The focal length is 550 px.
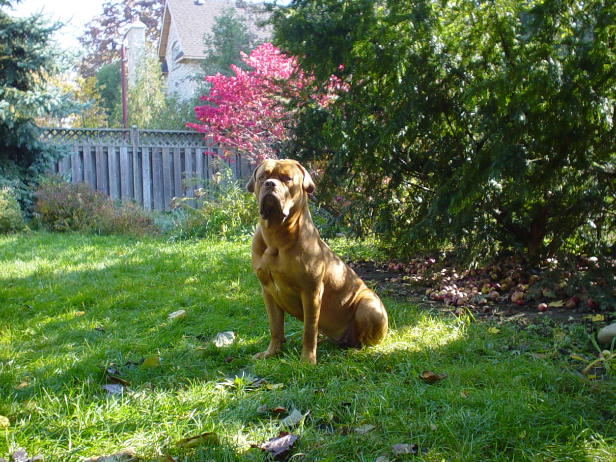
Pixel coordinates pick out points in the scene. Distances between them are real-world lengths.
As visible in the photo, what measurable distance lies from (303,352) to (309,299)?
1.20 ft

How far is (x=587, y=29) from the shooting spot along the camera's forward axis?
181 inches

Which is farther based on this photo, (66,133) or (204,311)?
(66,133)

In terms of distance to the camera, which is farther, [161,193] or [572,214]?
[161,193]

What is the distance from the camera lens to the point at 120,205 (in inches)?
473

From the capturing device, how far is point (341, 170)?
20.6 ft

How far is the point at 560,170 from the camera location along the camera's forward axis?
4.67m

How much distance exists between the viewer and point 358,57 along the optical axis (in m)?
5.60

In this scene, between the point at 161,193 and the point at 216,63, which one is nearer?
the point at 161,193

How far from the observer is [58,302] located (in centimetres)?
530

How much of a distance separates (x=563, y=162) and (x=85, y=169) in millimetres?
11932

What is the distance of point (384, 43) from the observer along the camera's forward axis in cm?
531

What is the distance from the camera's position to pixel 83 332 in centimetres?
444

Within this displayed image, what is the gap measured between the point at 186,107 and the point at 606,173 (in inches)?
701

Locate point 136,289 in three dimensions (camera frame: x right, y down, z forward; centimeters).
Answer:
(-181, 62, 584)

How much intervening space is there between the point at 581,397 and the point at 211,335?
2702 mm

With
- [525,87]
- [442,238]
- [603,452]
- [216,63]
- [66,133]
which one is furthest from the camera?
[216,63]

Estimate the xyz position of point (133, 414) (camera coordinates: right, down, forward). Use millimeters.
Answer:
(-886, 934, 2793)

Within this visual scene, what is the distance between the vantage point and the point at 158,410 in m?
2.87

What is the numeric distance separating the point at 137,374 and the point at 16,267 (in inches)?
171

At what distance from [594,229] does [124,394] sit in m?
4.05

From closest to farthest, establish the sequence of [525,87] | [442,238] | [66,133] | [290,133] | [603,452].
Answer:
1. [603,452]
2. [525,87]
3. [442,238]
4. [290,133]
5. [66,133]

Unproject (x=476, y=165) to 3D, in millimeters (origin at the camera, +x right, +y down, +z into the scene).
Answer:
(1492, -580, 4832)
